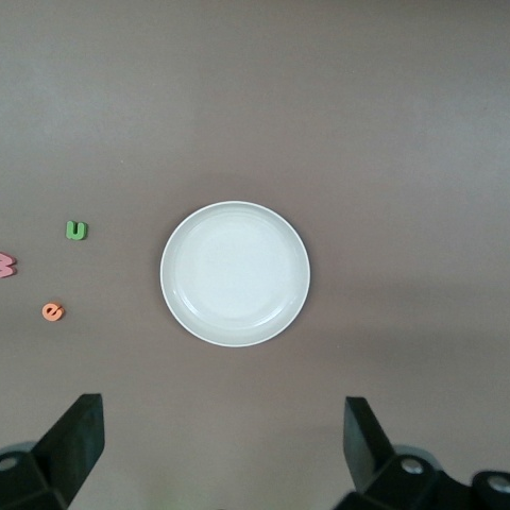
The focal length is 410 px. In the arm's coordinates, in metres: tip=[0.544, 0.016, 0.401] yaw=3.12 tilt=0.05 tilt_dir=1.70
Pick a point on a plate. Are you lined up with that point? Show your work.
Plate: pixel (234, 268)
Where the gripper would land: (241, 253)
Error right in the picture ≈ -0.011 m
Error up in the picture ≈ -0.020 m
Picture right, in the arm's axes = (cos(yaw), sin(yaw)) = (cos(3.12), sin(3.12)) = (-1.000, 0.022)
Picture up, in the arm's axes = (-sin(yaw), cos(yaw)) = (-0.022, -1.000)
Move = error right × picture right + error up × picture up = -0.011 × (-1.000, 0.022) + (-0.020) × (-0.022, -1.000) = (0.011, 0.020) m
New position = tip + move = (0.544, 0.016) + (0.011, 0.020) = (0.555, 0.036) m
Length of the move = √(0.011² + 0.020²) = 0.023 m
Lined up (within 0.02 m)? 0.023 ≥ 0.02, so no
